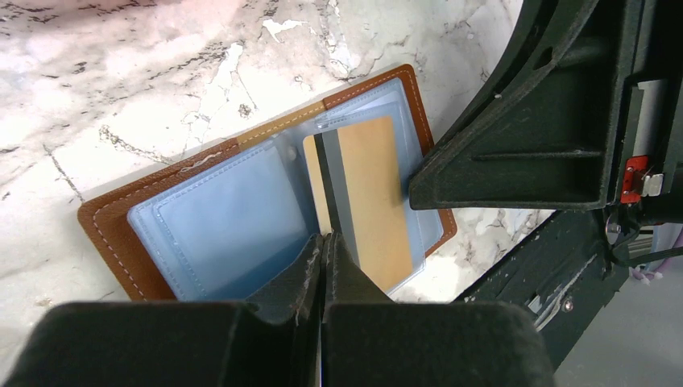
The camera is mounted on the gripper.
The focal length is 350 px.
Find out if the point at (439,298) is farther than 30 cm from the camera no
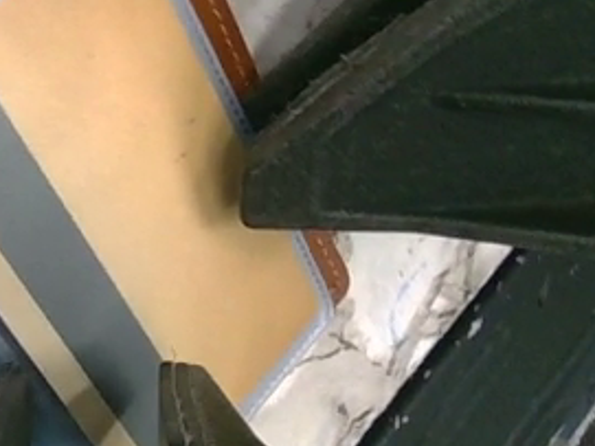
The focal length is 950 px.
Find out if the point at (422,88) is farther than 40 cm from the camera no
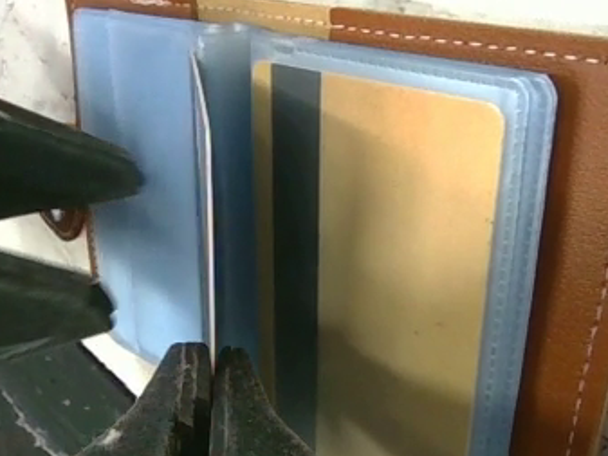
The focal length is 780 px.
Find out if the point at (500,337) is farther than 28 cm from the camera no
